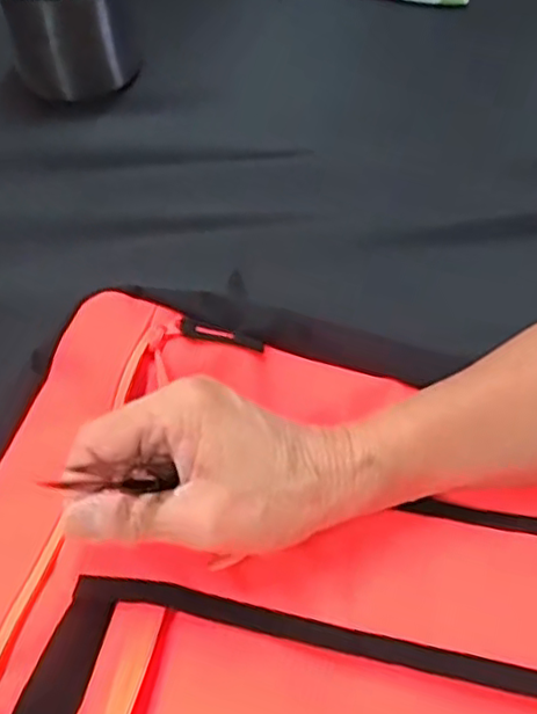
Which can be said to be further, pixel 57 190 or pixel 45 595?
pixel 57 190

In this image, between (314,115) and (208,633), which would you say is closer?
(208,633)

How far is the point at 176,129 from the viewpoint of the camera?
533 mm

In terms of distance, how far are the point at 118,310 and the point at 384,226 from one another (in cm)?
18.4

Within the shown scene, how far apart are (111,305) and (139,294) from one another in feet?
0.05

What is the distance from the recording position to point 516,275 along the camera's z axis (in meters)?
0.46

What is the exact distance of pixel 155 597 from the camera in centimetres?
31.8

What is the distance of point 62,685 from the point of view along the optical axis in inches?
12.42

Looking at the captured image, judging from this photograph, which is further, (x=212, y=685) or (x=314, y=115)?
(x=314, y=115)

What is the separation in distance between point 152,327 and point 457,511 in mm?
178

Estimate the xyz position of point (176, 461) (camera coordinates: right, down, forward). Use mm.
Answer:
(-37, 42, 295)

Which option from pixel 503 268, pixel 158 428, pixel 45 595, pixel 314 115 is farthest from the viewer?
pixel 314 115

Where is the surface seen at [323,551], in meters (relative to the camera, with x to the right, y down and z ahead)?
(0.025, 0.088, 0.331)

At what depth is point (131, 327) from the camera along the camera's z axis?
1.234ft

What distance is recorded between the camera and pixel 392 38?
671 mm

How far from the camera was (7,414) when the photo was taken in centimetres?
36.5

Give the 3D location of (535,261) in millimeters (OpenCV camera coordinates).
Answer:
(173, -62, 463)

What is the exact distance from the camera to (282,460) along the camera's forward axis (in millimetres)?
299

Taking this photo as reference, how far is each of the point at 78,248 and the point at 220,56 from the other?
341mm

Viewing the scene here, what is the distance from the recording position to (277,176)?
49.6 cm

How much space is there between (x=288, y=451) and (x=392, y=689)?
107mm

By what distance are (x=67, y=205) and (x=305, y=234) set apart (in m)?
0.17

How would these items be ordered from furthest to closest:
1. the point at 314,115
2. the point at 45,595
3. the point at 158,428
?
1. the point at 314,115
2. the point at 45,595
3. the point at 158,428
